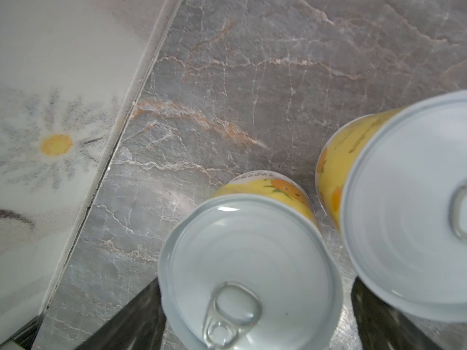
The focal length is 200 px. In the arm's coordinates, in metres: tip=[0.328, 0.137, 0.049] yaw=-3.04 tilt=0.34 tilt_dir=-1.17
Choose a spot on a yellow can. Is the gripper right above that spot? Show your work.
Yellow can: at (247, 272)
Spot straight below the gripper: (259, 285)
Error right in the picture: about -0.002 m
Error up in the picture: about 0.015 m
Picture right, in the arm's axes = (cos(yaw), sin(yaw)) = (cos(-3.04), sin(-3.04)) = (-0.995, -0.101)
Picture up, in the arm's axes = (-sin(yaw), cos(yaw)) = (0.101, -0.995)
Move = error right * picture right + error up * picture up = -0.002 * (-0.995, -0.101) + 0.015 * (0.101, -0.995) = (0.004, -0.015) m
Target = tip + move = (0.328, 0.137) + (0.004, -0.015) = (0.332, 0.122) m
Length of the move = sqrt(0.004^2 + (-0.015)^2) = 0.016 m
Lined up (within 0.02 m)? 0.016 < 0.02, so yes
